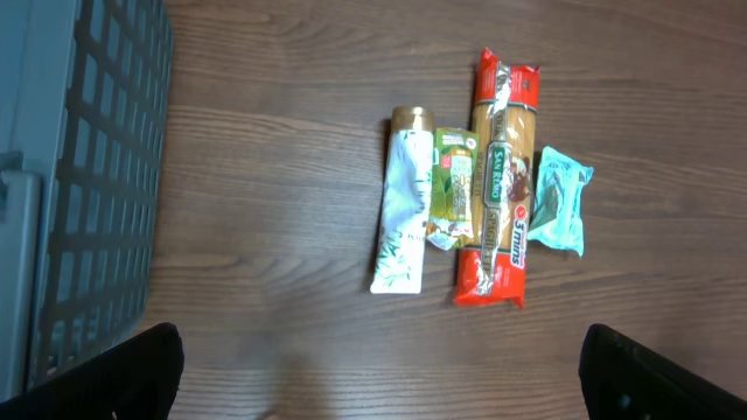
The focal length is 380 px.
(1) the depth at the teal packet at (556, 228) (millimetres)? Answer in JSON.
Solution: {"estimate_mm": 465}
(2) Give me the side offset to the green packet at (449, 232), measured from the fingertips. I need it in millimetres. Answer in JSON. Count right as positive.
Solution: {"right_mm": 84}
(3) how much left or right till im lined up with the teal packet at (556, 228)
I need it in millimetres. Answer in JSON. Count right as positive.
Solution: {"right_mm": 223}
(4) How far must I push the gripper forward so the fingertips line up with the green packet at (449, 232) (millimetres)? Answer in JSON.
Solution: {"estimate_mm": 303}
